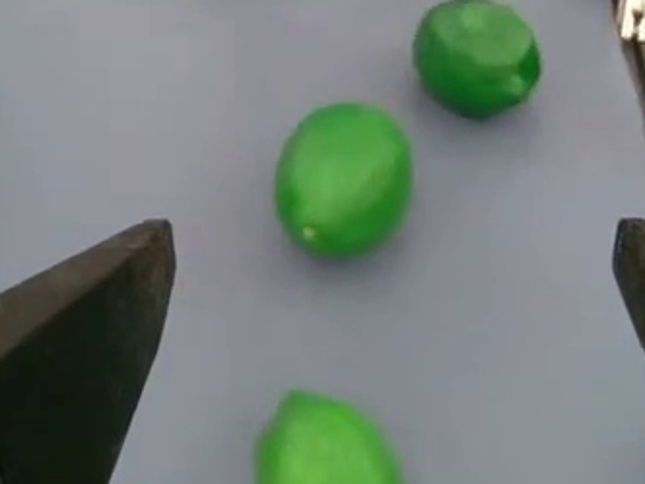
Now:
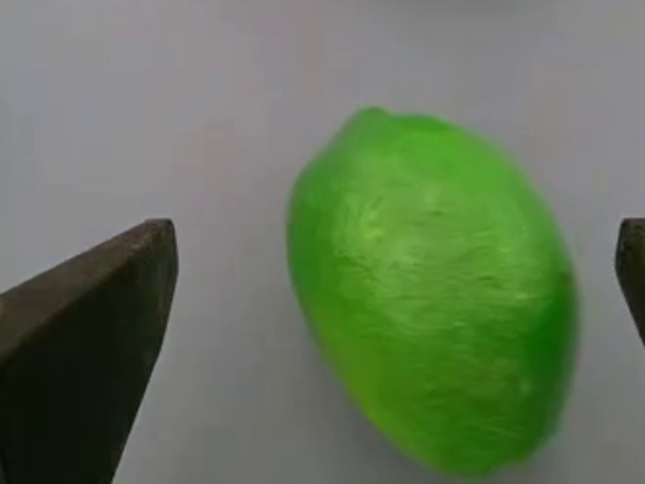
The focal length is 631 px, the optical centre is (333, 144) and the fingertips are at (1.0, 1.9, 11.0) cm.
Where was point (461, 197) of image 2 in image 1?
[341, 445]
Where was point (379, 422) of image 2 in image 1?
out of view
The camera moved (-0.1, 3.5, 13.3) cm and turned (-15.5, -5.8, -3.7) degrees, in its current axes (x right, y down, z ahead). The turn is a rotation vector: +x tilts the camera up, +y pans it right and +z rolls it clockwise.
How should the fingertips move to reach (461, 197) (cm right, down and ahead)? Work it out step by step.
Match in image 1: (341, 445)
Lens distortion: small
Corrected for the turn = (341, 445) rotated by (15.5, 5.8, 3.7) degrees = (389, 258)
Disparity in x = 389 - 461 = -72 px
Pixels from centre = 389 - 333 = 56 px
Depth = (focal length * move right - pixels from centre * move ahead) / disparity = (631 * (-0.1) - 56 * 13.3) / (-72) = (-63.1 - 744.8) / (-72) = -807.9 / (-72) = 11.2 cm
Right of the camera = (x - centre x) * depth / focal length = (461 - 333) * 11.2 / 631 = 2.3 cm
Down from the camera = (y - centre y) * depth / focal length = (197 - 144) * 11.2 / 631 = 0.9 cm
From the fingertips = (right, down, depth) - fingertips = (2.3, 0.9, 11.2) - (1.0, 1.9, 11.0) = (1.3, -1.0, 0.2) cm
Between the fingers? maybe
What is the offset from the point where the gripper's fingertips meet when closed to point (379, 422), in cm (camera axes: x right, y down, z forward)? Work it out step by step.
Match in image 1: out of view, so can't triangulate
Estimated depth ≈ 10.8 cm
Right of the camera = (x - centre x) * depth / focal length = (379 - 333) * 10.8 / 631 = 0.8 cm
Down from the camera = (y - centre y) * depth / focal length = (422 - 144) * 10.8 / 631 = 4.8 cm
From the fingertips = (right, down, depth) - fingertips = (0.8, 4.8, 10.8) - (1.0, 1.9, 11.0) = (-0.2, 2.9, -0.2) cm
Between the fingers? no
